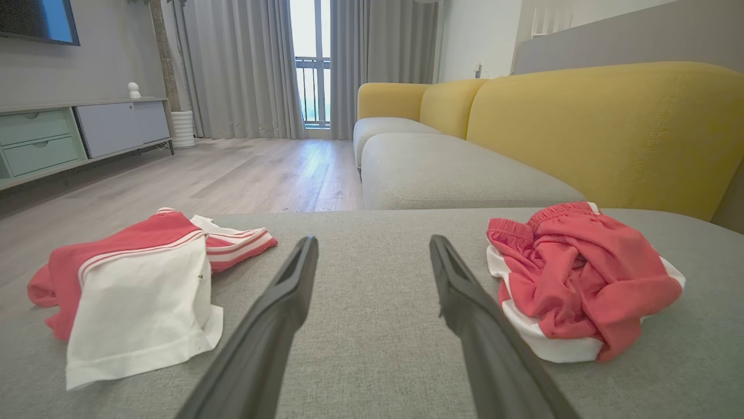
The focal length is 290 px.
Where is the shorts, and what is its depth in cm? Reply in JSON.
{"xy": [581, 273], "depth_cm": 24.0}
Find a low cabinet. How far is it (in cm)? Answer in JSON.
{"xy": [75, 127], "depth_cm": 160.3}
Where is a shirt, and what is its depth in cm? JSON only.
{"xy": [139, 284], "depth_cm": 21.7}
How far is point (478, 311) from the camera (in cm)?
7.3
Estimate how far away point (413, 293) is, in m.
0.28
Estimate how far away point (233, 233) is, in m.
0.37
